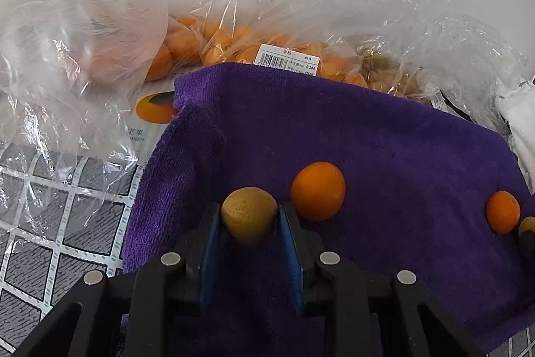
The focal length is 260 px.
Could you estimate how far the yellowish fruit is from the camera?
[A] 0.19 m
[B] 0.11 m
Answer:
[B] 0.11 m
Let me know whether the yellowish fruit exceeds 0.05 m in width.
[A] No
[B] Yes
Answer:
[A] No
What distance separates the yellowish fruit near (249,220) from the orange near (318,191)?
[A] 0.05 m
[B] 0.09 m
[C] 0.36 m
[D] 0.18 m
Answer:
[A] 0.05 m
